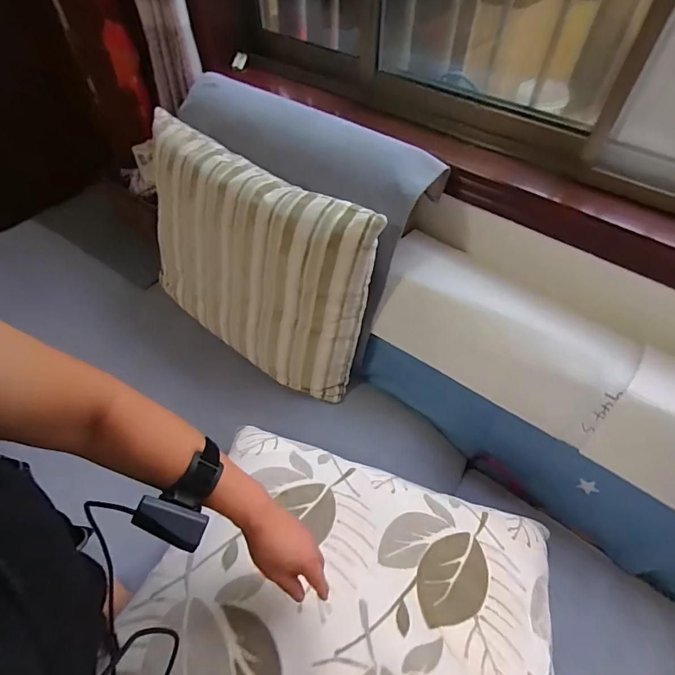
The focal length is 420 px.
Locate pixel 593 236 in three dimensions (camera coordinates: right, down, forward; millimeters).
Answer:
(455, -180, 750)

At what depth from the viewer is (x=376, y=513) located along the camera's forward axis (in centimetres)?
70.2

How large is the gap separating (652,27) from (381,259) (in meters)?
0.548

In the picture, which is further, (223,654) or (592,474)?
(592,474)

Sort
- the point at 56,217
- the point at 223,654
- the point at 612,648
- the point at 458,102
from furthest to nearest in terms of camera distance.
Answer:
the point at 56,217
the point at 458,102
the point at 612,648
the point at 223,654

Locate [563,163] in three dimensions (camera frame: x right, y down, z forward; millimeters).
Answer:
(430, -331, 802)

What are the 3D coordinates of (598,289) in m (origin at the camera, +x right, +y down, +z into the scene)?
(0.479, -0.088, 0.773)

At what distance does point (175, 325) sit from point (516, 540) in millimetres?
928

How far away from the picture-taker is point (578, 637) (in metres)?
0.700

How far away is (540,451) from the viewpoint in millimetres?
830

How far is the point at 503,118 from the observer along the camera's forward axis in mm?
852

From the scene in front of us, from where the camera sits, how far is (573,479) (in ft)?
2.675

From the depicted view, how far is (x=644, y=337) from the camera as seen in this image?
2.492 ft

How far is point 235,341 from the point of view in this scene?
1.075 metres

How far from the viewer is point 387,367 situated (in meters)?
0.959

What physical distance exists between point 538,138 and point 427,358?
48.3 centimetres

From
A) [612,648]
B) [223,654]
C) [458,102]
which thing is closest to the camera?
[223,654]

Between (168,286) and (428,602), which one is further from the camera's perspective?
(168,286)

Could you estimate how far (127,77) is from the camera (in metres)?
1.286

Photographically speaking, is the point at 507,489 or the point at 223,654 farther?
the point at 507,489

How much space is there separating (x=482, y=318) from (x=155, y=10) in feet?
3.169

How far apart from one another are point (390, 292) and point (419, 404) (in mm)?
261

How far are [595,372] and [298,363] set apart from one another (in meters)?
0.597
